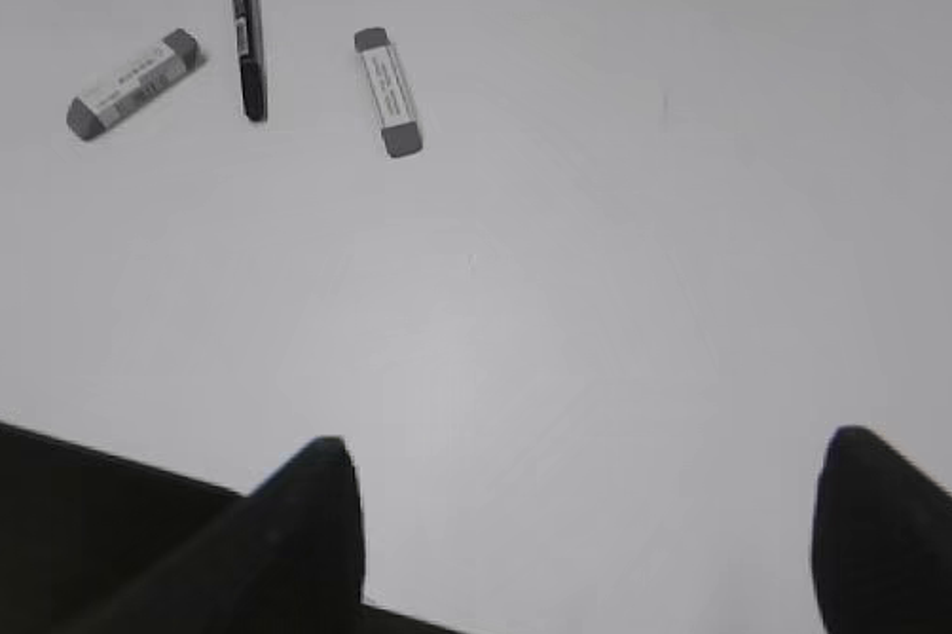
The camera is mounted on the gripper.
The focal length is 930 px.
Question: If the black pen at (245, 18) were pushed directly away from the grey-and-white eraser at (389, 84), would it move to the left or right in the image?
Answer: left

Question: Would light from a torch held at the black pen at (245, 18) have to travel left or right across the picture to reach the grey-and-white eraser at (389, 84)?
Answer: right

